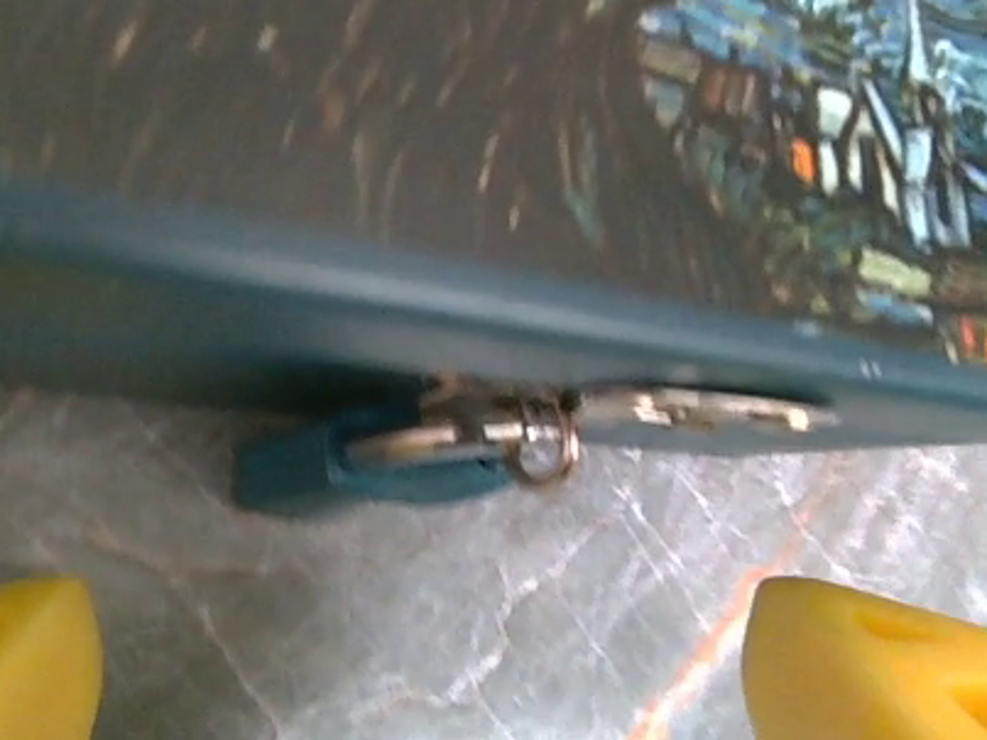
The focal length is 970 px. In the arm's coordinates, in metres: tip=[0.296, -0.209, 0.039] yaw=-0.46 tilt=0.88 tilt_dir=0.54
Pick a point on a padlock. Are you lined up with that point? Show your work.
Padlock: at (331, 464)
Going straight down, the gripper lands at: (293, 603)
Offset right in the picture ~ -0.009 m (measured in the arm's xy plane; from this camera angle, the point appears right of the landing spot)
Offset up in the picture ~ 0.016 m
Picture right, in the arm's axes = (cos(yaw), sin(yaw)) = (cos(-0.46), sin(-0.46)) = (0.896, -0.444)
Picture up, in the arm's axes = (-sin(yaw), cos(yaw)) = (0.444, 0.896)
Move = offset right * picture right + offset up * picture up = -0.009 * (0.896, -0.444) + 0.016 * (0.444, 0.896) = (-0.001, 0.018) m
Goal = tip + move = (0.296, -0.209) + (-0.001, 0.018) = (0.295, -0.191) m
Distance to move = sqrt((-0.001)**2 + 0.018**2) = 0.018 m
Lined up (within 0.02 m)? 0.018 < 0.02, so yes
